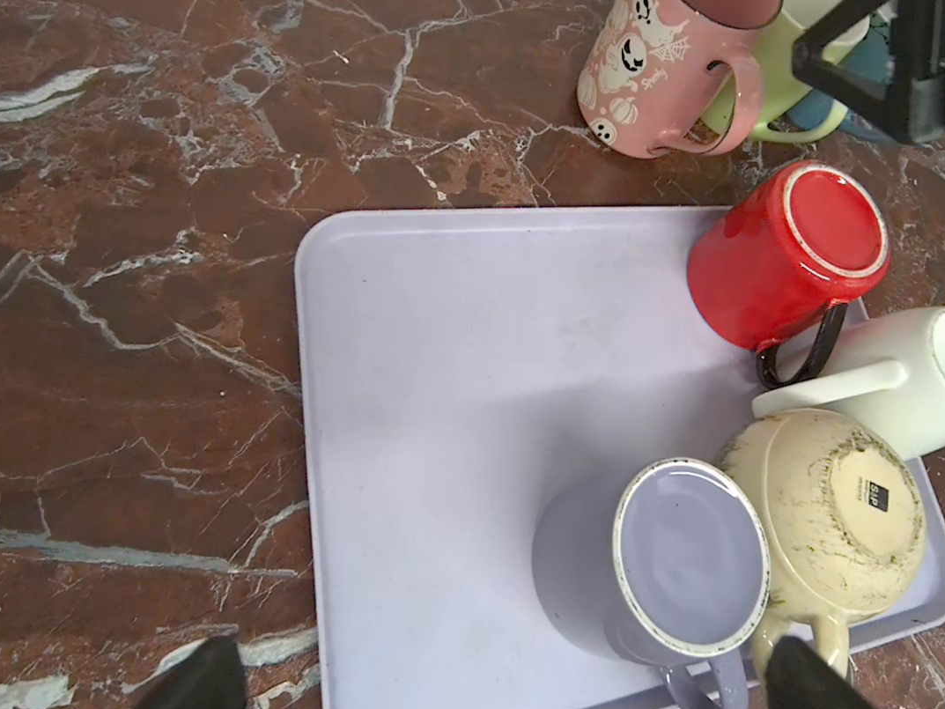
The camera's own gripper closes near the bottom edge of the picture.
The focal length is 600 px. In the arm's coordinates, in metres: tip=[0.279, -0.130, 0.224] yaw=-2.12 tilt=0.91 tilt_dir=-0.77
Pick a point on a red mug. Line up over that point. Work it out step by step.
Red mug: at (789, 259)
Spot straight below the gripper: (388, 640)
Error right in the picture ≈ 0.198 m
Error up in the picture ≈ 0.175 m
Picture right, in the arm's axes = (cos(yaw), sin(yaw)) = (cos(-2.12), sin(-2.12)) = (-0.522, -0.853)
Picture up, in the arm's axes = (-sin(yaw), cos(yaw)) = (0.853, -0.522)
Move = error right * picture right + error up * picture up = 0.198 * (-0.522, -0.853) + 0.175 * (0.853, -0.522) = (0.046, -0.260) m
New position = tip + move = (0.279, -0.130) + (0.046, -0.260) = (0.325, -0.390) m
Distance to move = sqrt(0.046^2 + (-0.260)^2) = 0.264 m
Lined up before the move (within 0.02 m)? 0.264 >= 0.02, so no
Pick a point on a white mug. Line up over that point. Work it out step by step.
White mug: at (918, 376)
Spot straight below the gripper: (388, 640)
Error right in the picture ≈ 0.249 m
Error up in the picture ≈ 0.110 m
Picture right, in the arm's axes = (cos(yaw), sin(yaw)) = (cos(-2.12), sin(-2.12)) = (-0.522, -0.853)
Picture up, in the arm's axes = (-sin(yaw), cos(yaw)) = (0.853, -0.522)
Move = error right * picture right + error up * picture up = 0.249 * (-0.522, -0.853) + 0.110 * (0.853, -0.522) = (-0.036, -0.270) m
New position = tip + move = (0.279, -0.130) + (-0.036, -0.270) = (0.243, -0.400) m
Distance to move = sqrt((-0.036)^2 + (-0.270)^2) = 0.272 m
Lined up before the move (within 0.02 m)? 0.272 >= 0.02, so no
